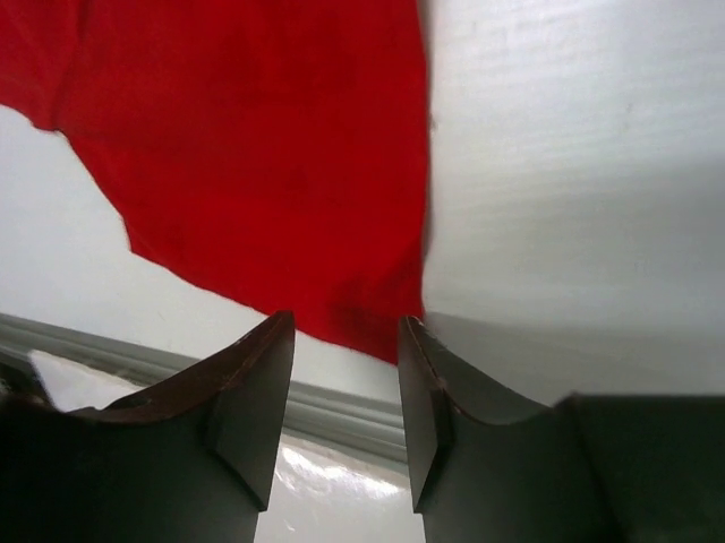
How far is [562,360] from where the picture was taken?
0.133 meters

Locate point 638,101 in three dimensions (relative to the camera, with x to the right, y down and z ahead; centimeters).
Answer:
(6.2, -4.0, 9.8)

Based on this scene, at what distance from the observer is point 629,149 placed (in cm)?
10.3

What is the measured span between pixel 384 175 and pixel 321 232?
0.035 m

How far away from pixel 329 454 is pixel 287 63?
0.170 meters

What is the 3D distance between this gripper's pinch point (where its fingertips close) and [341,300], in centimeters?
2.3

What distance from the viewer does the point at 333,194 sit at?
0.152 meters

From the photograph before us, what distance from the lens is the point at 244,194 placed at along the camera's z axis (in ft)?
0.573

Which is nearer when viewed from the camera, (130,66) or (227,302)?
(130,66)

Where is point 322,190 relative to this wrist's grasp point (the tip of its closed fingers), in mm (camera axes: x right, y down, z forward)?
(-8, -47, 5)

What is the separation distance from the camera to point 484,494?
0.204ft

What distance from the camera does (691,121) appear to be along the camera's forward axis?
95 millimetres

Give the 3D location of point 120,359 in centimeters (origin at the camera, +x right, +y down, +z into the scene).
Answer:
(-16.7, 5.6, 30.3)

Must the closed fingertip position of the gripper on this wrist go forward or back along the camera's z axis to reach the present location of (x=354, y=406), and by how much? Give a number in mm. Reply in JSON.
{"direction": "forward", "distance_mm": 44}

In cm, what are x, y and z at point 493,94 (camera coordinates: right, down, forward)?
(3.3, -4.7, 11.3)

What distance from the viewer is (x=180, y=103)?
17.2 cm

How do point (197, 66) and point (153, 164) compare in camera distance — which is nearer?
point (197, 66)

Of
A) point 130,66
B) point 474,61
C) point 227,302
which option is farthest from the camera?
point 227,302

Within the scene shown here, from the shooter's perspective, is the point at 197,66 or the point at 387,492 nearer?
the point at 197,66

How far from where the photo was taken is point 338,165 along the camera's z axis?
0.146 metres

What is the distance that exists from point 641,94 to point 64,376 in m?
0.426

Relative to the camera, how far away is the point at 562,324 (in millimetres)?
129

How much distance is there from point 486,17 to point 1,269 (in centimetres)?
41.1

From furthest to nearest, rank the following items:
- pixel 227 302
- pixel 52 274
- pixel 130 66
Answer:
pixel 52 274 > pixel 227 302 > pixel 130 66

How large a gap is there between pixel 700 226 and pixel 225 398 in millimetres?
112

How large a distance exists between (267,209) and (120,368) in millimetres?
212

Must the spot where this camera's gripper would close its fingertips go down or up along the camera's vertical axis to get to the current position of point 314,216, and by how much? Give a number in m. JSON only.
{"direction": "up", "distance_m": 0.039}
